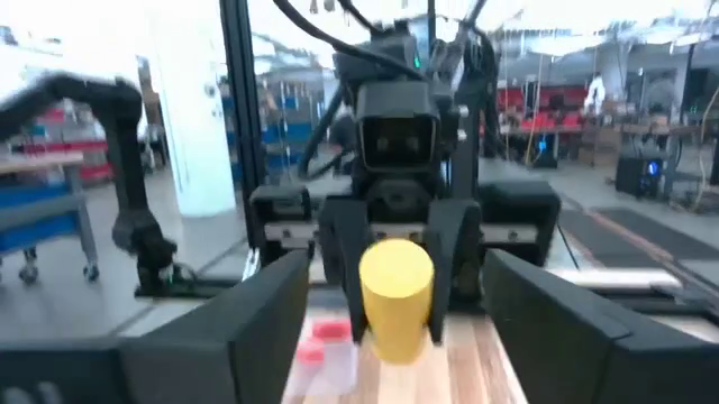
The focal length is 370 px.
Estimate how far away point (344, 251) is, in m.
0.201
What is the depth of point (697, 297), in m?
0.600
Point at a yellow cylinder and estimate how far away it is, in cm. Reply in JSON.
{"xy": [396, 263], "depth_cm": 14.9}
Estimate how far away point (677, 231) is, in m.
3.403
